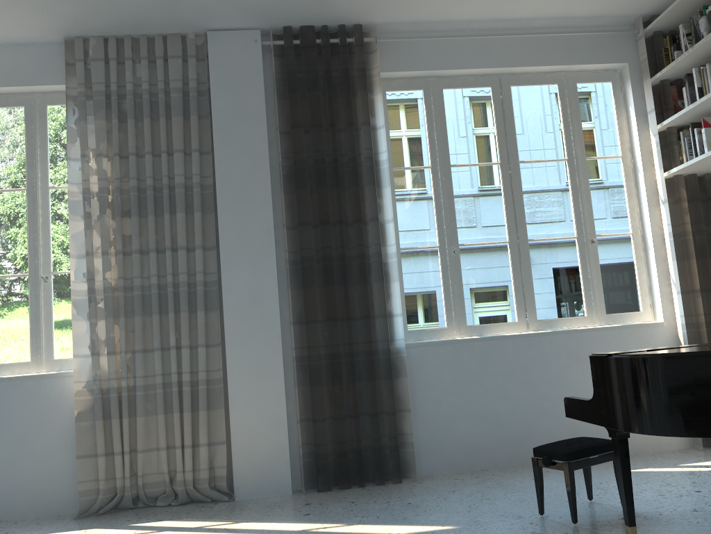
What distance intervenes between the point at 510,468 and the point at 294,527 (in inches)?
67.0

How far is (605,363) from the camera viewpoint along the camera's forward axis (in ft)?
8.15

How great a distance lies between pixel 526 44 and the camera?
4697 mm

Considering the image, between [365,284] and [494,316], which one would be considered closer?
[365,284]

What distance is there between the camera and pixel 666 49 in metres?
4.65

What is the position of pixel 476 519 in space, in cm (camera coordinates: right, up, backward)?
(62, -126, -317)

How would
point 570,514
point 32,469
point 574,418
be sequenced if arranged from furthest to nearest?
point 32,469 > point 570,514 > point 574,418

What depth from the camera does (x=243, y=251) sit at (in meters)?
4.19

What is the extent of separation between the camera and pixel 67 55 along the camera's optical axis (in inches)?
170

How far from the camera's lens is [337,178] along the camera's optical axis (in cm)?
430

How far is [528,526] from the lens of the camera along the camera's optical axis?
9.79ft

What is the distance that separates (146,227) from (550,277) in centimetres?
294

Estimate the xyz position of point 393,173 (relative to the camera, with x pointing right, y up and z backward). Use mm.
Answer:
(282, 753, -4582)

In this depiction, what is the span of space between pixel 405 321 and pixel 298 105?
1712mm

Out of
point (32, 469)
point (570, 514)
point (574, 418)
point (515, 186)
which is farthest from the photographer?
point (515, 186)

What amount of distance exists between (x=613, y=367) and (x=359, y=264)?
6.94ft

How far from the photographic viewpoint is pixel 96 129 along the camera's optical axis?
423 cm

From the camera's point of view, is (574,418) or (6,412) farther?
(6,412)

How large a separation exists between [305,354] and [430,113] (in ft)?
6.69

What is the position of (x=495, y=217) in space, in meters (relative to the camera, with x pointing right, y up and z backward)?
(1.05, 0.43, -4.62)

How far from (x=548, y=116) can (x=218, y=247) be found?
2.70 meters

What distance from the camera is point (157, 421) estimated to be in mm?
4055

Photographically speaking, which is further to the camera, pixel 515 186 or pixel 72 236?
pixel 515 186
